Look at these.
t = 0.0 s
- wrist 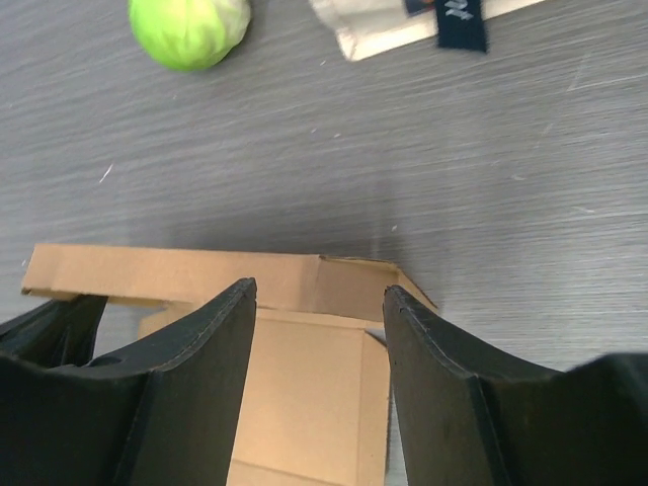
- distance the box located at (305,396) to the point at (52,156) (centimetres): 38.2
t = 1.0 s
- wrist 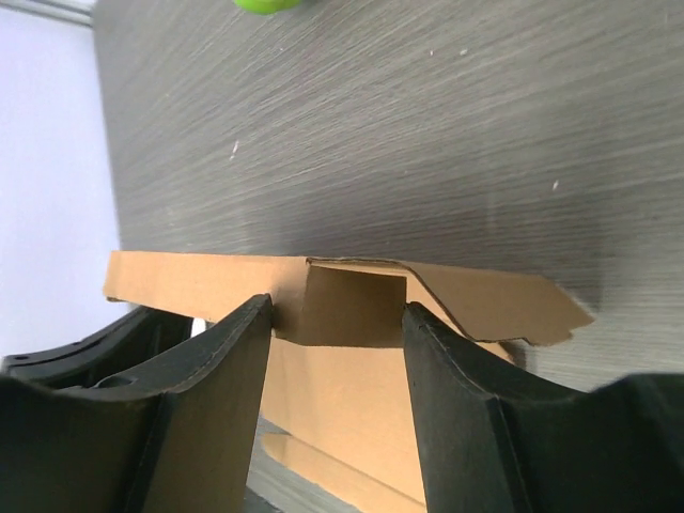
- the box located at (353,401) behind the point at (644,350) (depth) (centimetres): 13.5
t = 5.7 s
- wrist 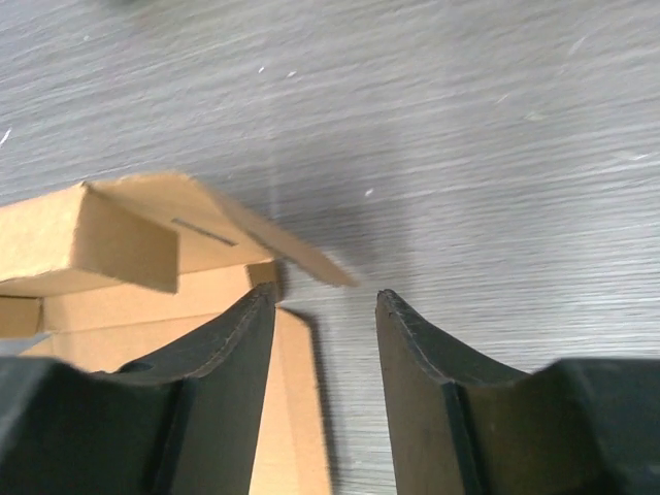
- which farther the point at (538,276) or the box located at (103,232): point at (538,276)
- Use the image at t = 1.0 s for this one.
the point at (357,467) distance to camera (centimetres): 32.3
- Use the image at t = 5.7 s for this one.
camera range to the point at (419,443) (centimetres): 8.1
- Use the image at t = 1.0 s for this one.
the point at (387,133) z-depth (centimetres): 27.4
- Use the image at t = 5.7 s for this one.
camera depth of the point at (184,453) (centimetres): 6.4
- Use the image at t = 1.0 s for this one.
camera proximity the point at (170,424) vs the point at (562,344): point at (170,424)
